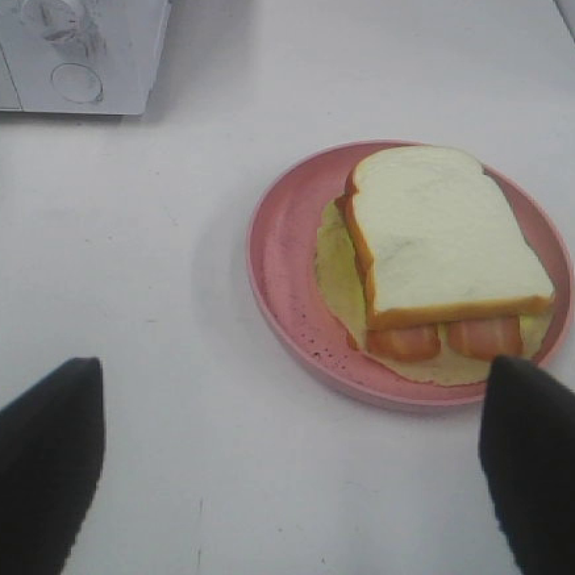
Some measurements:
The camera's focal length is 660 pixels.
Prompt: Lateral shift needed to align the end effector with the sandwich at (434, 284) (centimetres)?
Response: right: 8 centimetres

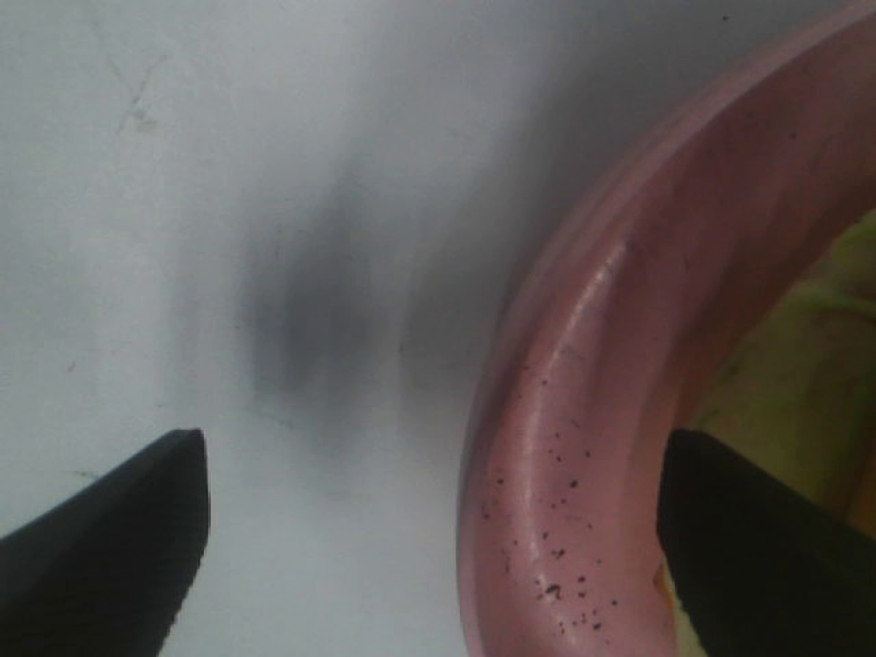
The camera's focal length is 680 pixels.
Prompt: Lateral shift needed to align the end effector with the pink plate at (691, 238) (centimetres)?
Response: right: 5 centimetres

